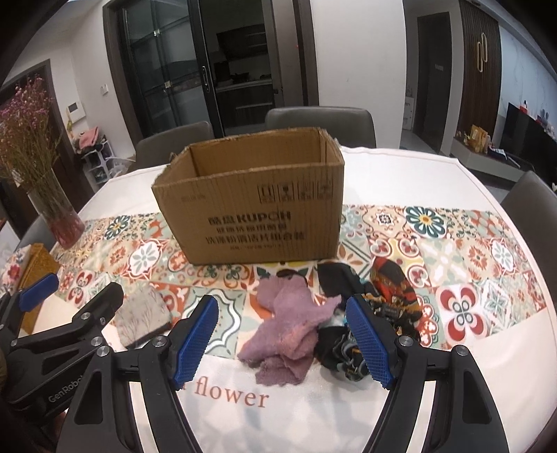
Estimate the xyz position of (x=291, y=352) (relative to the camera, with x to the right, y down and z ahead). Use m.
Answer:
(0.009, 0.108, 0.187)

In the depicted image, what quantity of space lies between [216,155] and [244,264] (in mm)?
194

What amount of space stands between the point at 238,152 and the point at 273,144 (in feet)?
0.20

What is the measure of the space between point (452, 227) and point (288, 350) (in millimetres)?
389

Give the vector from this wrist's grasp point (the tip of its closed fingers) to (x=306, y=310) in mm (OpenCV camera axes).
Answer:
(27, 42, 101)

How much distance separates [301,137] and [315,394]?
36.1 centimetres

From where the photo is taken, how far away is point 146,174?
2.176 feet

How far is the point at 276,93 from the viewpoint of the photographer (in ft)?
4.45

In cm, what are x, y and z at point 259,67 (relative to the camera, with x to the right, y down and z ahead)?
(-36.7, -280.0, 264.4)

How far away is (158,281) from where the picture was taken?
0.32 m

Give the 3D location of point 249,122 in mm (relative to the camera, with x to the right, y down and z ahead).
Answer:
(-534, -1918, 3108)

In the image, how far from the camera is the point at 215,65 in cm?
259.8

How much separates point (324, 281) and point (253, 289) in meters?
0.10

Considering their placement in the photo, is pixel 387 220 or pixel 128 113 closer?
pixel 387 220

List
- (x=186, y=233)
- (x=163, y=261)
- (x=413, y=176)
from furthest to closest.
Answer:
(x=413, y=176) → (x=163, y=261) → (x=186, y=233)

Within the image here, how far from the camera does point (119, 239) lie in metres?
0.42

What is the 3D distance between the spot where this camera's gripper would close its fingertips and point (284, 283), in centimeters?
14.7

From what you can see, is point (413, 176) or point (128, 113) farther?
point (128, 113)

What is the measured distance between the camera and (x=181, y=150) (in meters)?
0.69

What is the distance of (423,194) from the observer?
0.41 metres

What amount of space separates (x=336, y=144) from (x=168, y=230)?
1.186 ft

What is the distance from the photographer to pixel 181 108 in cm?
133.9

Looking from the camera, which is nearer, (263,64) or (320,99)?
(320,99)

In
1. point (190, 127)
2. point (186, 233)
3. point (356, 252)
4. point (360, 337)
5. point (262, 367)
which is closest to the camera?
point (360, 337)

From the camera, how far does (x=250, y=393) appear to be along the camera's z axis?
0.20 metres

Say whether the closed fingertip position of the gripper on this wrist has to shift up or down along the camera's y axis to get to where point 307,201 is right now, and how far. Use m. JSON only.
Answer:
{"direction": "up", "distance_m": 0.079}

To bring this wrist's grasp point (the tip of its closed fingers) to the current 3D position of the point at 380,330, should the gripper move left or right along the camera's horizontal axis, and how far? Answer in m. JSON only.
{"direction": "right", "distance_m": 0.043}
